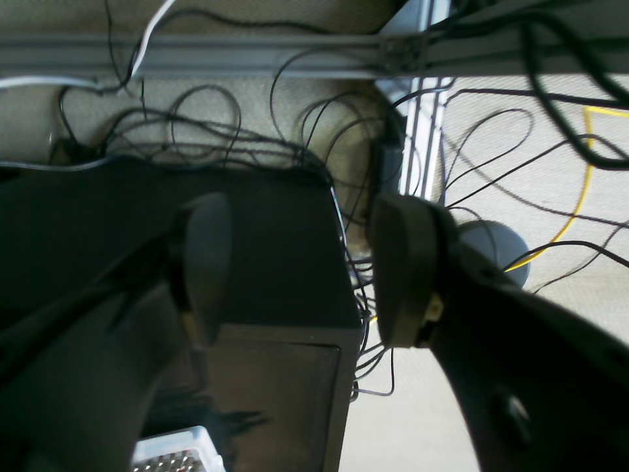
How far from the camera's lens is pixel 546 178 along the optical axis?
1.831 ft

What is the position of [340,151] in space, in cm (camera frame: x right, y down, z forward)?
(3.9, -12.7, 53.7)

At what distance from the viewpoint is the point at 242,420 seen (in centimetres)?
29.8

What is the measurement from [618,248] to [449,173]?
32.7cm

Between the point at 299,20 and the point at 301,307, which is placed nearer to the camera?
the point at 301,307

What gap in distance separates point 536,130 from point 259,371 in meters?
0.52

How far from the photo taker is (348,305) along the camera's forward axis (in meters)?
0.28

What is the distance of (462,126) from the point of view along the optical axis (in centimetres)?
53.2

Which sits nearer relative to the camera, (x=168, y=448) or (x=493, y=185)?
(x=168, y=448)

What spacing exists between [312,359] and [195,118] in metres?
0.41

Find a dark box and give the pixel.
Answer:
[278, 262]

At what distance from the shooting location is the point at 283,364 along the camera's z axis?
272 mm

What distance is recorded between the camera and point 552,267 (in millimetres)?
613

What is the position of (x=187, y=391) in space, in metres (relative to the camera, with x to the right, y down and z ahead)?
(-0.105, 0.128, 0.289)

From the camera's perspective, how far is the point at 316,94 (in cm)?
51.0

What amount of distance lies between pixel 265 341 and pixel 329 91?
1.247 feet

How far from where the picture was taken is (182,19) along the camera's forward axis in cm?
48.3
